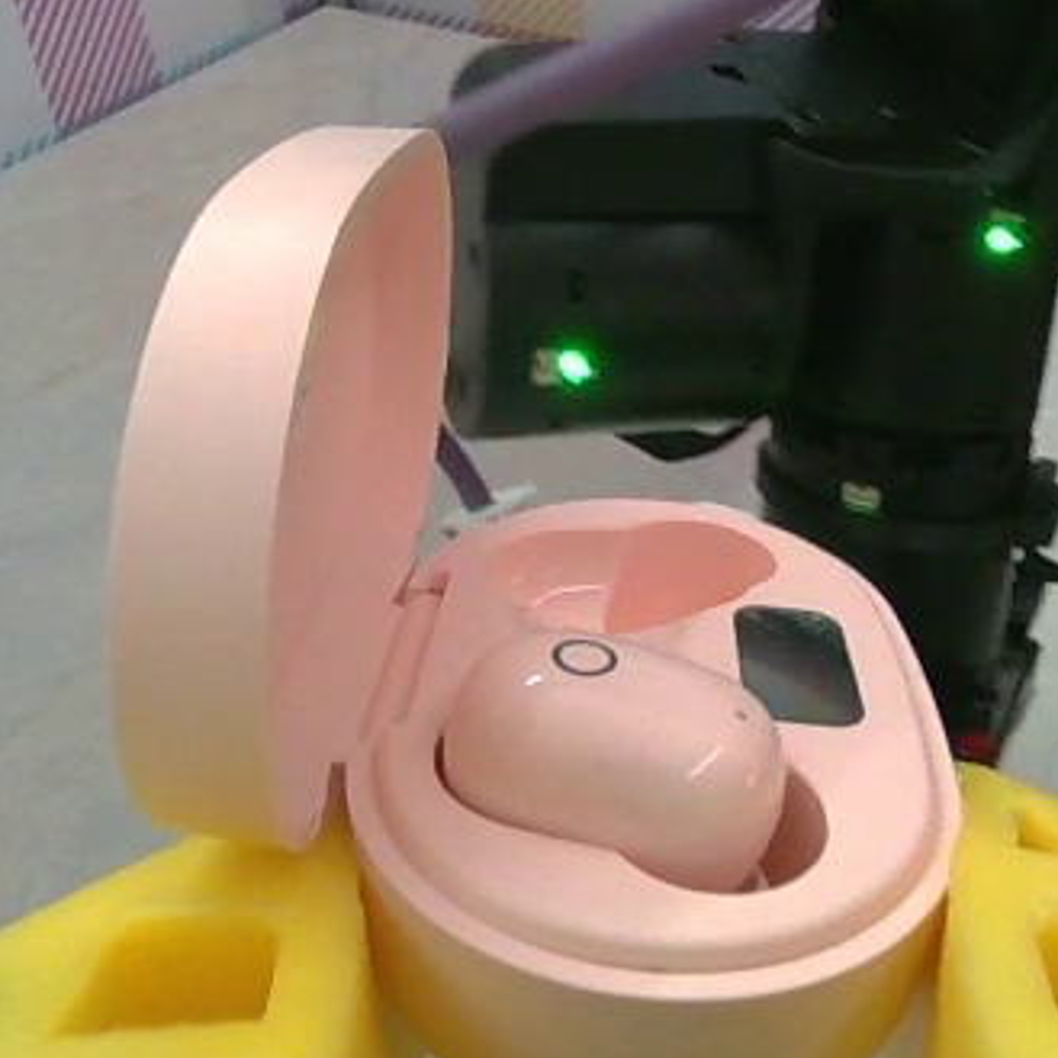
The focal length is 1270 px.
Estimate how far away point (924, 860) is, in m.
0.072
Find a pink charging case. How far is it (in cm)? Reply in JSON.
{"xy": [619, 1004], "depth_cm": 6.3}
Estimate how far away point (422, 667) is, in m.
0.087
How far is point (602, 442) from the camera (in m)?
0.503
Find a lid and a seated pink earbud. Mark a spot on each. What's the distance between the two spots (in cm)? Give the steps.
Lid: at (291, 377), depth: about 5.8 cm
Seated pink earbud: at (606, 744), depth: about 7.2 cm
Gap across the image: about 2.5 cm
Depth gap = 7.2 - 5.8 = 1.4 cm
Total distance = sqrt(gap across the image^2 + depth gap^2) = sqrt(2.5^2 + 1.4^2) = 2.9 cm
